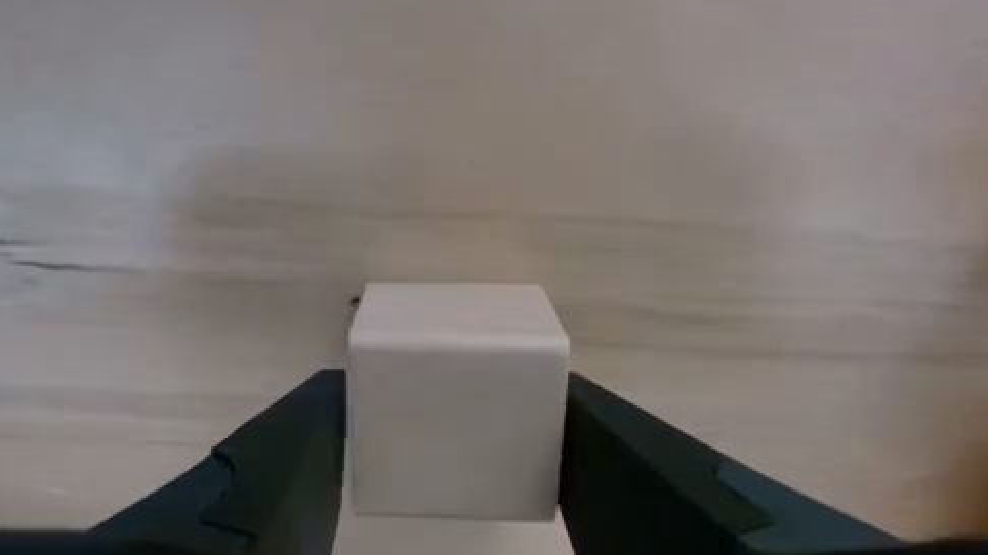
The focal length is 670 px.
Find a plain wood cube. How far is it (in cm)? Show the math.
Location: (458, 386)
Endpoints: (350, 396), (565, 404)
Span in pixels = sqrt((565 - 350)^2 + (404 - 396)^2) = 215 px
Real span: about 3.0 cm
Depth = focal length * real span / span in pixels = 670 * 3.0 / 215 = 9.3 cm
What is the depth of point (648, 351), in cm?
12.1
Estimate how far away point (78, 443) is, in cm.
13.3
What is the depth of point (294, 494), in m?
0.068
